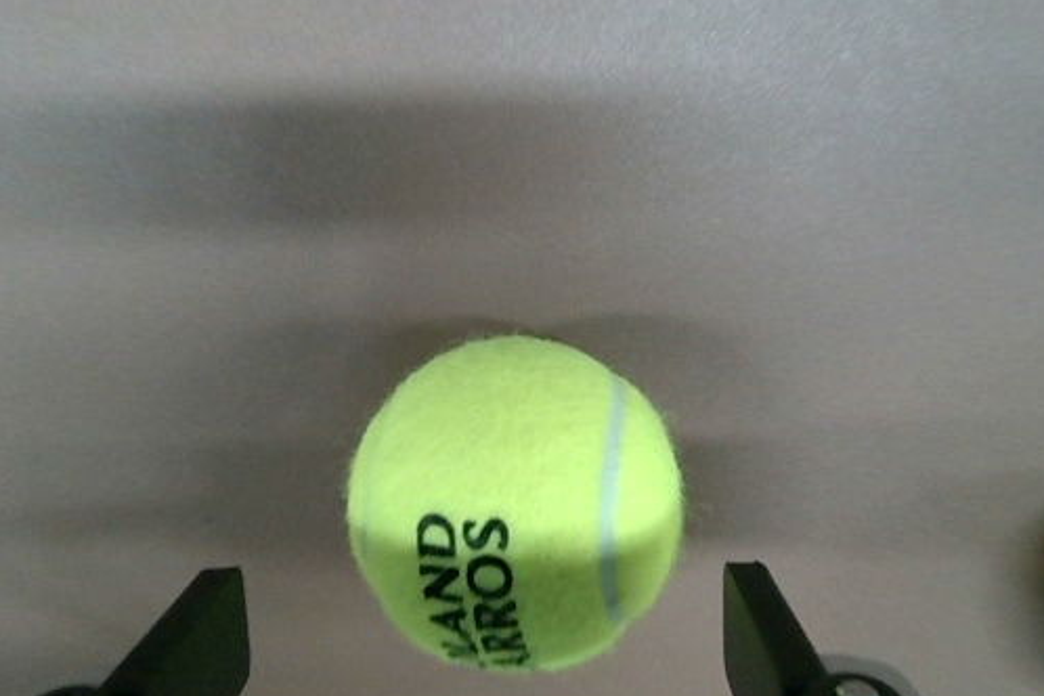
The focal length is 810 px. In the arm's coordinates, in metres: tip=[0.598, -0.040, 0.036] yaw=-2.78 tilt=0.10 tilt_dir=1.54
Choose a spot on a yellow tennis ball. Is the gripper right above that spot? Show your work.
Yellow tennis ball: at (518, 493)
Going straight down, the gripper lands at: (485, 583)
Error right in the picture: about 0.008 m
Error up in the picture: about 0.028 m
Picture right, in the arm's axes = (cos(yaw), sin(yaw)) = (cos(-2.78), sin(-2.78)) = (-0.935, -0.354)
Picture up, in the arm's axes = (-sin(yaw), cos(yaw)) = (0.354, -0.935)
Move = error right * picture right + error up * picture up = 0.008 * (-0.935, -0.354) + 0.028 * (0.354, -0.935) = (0.002, -0.029) m
Target = tip + move = (0.598, -0.040) + (0.002, -0.029) = (0.600, -0.069) m
Length of the move = sqrt(0.002^2 + (-0.029)^2) = 0.029 m
Lined up (within 0.02 m)? 0.029 >= 0.02, so no
